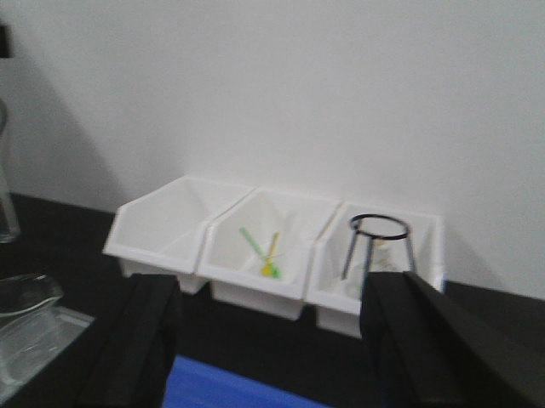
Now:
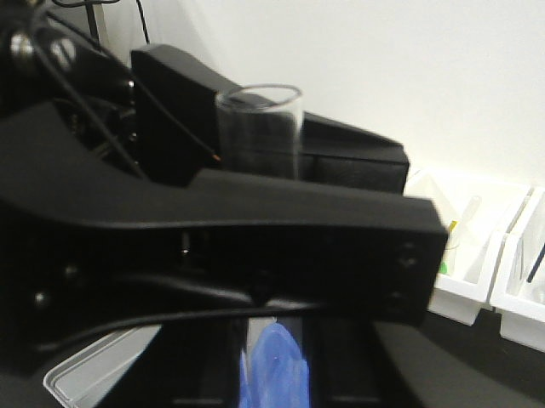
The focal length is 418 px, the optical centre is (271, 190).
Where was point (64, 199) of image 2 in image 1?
out of view
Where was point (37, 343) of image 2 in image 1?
out of view
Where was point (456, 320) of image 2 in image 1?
[284, 317]
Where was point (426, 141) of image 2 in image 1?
[262, 161]
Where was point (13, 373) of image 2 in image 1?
out of view
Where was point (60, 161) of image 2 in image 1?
out of view
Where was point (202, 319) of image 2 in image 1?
on the gripper
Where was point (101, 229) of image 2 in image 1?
out of view
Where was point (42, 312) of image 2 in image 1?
out of view
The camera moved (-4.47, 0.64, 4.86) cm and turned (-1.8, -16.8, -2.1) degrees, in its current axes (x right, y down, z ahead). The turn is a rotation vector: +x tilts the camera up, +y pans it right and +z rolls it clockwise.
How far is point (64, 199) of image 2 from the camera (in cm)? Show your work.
Match in image 1: out of view, so can't triangulate
Depth by eye ≈ 6.9 cm
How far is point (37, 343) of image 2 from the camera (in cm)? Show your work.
Match in image 1: out of view, so can't triangulate
Depth by eye ≈ 7.2 cm
